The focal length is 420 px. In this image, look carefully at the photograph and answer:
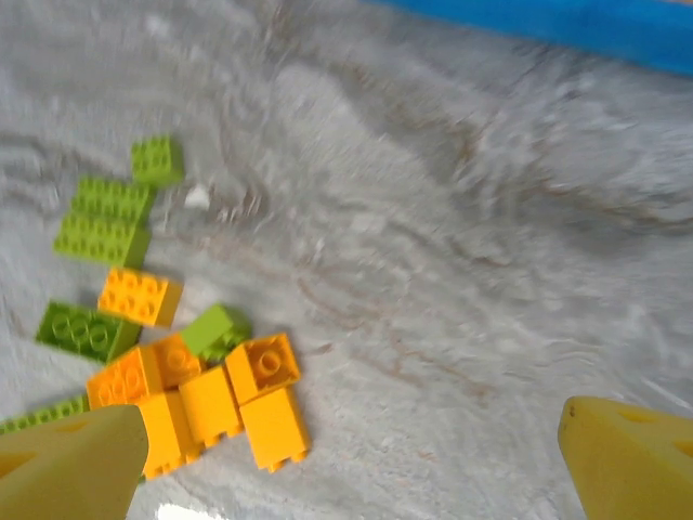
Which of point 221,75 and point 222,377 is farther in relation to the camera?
point 221,75

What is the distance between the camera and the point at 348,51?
330 millimetres

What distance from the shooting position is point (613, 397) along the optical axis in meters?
0.237

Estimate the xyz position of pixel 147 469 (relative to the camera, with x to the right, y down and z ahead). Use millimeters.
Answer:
(-118, 124, 248)

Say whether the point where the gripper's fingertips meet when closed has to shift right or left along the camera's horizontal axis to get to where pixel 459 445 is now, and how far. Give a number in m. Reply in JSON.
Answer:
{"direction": "right", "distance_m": 0.064}

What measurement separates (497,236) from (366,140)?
0.115 m

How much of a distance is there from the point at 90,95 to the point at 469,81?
0.321m

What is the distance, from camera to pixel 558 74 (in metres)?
0.293

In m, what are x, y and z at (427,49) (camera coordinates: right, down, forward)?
(0.060, -0.160, 0.318)

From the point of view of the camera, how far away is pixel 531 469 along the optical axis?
23.5cm

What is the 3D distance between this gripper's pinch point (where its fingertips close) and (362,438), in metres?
0.178

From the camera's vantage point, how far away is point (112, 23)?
38.6 centimetres

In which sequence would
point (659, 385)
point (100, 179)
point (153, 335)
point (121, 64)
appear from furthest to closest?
point (121, 64)
point (100, 179)
point (153, 335)
point (659, 385)

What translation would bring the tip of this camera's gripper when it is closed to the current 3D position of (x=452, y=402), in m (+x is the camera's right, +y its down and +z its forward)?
(0.061, 0.049, 0.159)

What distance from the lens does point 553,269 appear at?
26.1cm

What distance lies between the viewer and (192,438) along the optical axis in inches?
10.10

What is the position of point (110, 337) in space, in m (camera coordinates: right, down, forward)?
(-0.161, 0.052, 0.284)

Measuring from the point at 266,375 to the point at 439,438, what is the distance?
0.109 meters

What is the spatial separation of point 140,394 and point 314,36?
295mm

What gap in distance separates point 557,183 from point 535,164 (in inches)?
0.75

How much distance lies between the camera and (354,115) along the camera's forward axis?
1.031 ft

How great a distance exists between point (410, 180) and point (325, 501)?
21.1 cm

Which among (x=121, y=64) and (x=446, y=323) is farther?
(x=121, y=64)

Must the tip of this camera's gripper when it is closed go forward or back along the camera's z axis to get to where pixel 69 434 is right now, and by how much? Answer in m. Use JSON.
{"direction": "back", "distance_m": 0.018}

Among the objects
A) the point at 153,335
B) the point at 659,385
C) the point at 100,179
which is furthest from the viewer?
the point at 100,179

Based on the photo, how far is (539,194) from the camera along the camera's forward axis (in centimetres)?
27.4

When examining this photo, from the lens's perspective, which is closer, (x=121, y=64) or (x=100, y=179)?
(x=100, y=179)
